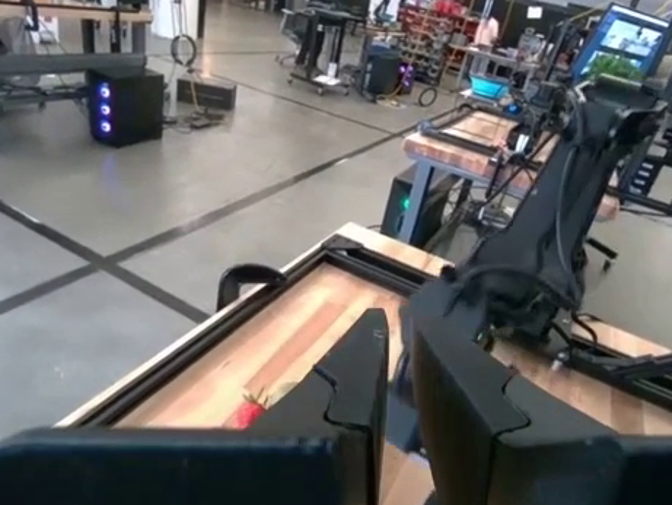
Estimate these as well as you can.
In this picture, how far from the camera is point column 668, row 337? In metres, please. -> 2.45 m
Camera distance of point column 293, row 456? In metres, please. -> 0.03 m
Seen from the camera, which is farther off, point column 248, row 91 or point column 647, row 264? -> point column 248, row 91
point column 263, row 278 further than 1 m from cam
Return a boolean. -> false
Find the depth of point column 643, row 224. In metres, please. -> 3.95 m
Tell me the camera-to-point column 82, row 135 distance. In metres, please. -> 3.51 m
